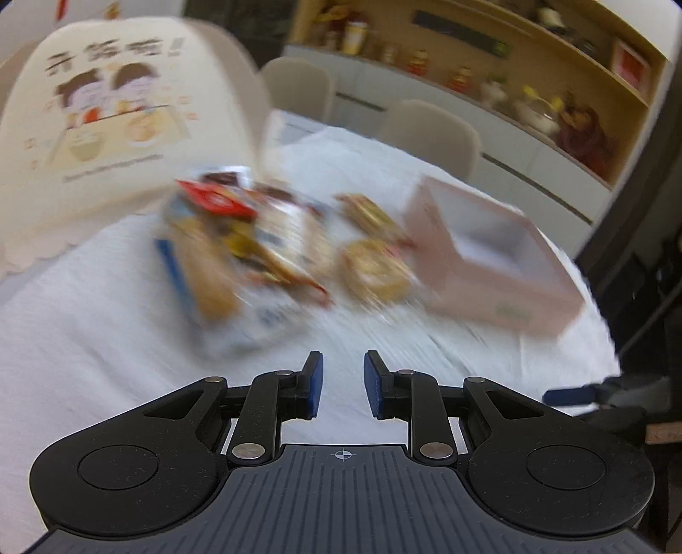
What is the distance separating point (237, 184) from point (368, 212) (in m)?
0.159

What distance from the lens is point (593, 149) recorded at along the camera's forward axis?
1.092m

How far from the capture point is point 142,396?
16.5 cm

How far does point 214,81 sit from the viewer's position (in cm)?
31.0

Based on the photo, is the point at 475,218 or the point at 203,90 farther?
the point at 475,218

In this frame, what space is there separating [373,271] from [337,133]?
49.5cm

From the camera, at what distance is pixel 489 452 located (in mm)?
56

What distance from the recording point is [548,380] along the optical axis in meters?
0.276

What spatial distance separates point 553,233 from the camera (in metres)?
1.210

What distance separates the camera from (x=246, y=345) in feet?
0.691

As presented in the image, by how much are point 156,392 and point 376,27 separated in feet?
5.665

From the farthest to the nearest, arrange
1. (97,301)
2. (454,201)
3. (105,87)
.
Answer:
(454,201)
(105,87)
(97,301)

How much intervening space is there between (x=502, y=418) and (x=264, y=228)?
224mm

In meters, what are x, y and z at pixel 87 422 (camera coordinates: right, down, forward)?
(-0.157, 0.087, 0.136)

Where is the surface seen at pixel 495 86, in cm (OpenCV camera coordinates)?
(71.6, -90.9, 115.5)

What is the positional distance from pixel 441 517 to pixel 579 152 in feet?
5.677

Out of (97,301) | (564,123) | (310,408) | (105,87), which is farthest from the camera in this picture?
(564,123)

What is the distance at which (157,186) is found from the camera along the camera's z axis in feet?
0.981

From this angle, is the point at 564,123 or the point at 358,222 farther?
the point at 564,123

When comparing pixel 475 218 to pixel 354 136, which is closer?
pixel 475 218

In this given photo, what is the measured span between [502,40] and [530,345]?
4.954ft

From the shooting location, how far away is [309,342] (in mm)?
238

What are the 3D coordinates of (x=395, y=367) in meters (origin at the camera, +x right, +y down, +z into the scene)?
(0.043, 0.068, 0.243)
